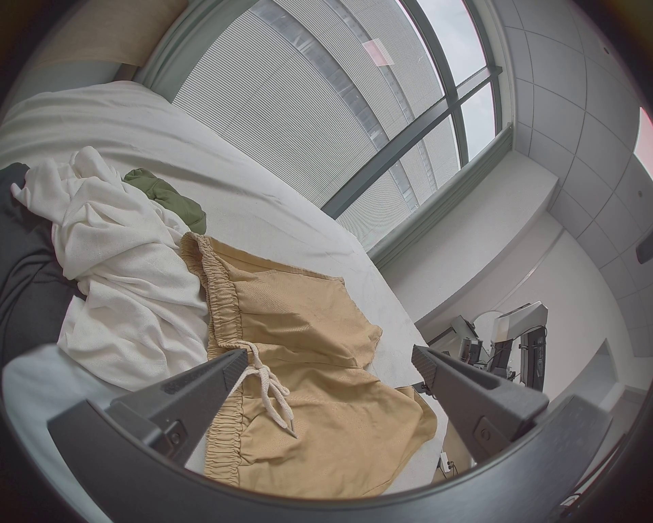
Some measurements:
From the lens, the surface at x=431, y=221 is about 1.872 m away.
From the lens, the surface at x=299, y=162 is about 1.117 m away.
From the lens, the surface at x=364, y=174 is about 1.336 m away.
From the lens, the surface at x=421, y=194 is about 1.659 m away.
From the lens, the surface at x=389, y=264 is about 2.182 m away.
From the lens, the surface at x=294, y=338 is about 0.205 m away.
